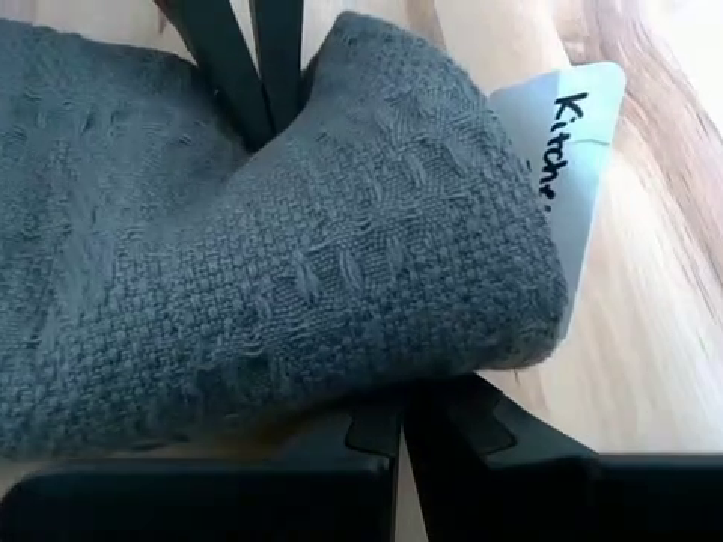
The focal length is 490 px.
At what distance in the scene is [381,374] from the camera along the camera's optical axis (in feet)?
0.253

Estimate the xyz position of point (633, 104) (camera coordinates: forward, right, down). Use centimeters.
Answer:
(15.8, 8.8, -5.4)

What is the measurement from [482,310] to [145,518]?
54 mm

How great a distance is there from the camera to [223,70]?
10.7 cm

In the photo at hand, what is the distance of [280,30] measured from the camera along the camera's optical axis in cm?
10.7

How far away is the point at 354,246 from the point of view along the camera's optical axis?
0.074 m

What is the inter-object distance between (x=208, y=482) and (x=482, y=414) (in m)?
0.044

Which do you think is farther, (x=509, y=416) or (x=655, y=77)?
(x=655, y=77)

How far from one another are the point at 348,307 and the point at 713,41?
193 millimetres

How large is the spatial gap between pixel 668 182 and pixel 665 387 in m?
0.063

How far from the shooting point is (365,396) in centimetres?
7.5

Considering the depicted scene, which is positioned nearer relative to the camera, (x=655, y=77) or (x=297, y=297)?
(x=297, y=297)

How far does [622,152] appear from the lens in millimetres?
147

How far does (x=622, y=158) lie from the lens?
0.479ft

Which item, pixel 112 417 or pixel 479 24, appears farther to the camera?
pixel 479 24

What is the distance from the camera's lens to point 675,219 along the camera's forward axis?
0.451 ft

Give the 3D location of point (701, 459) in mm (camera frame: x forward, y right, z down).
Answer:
(36, 25, 14)
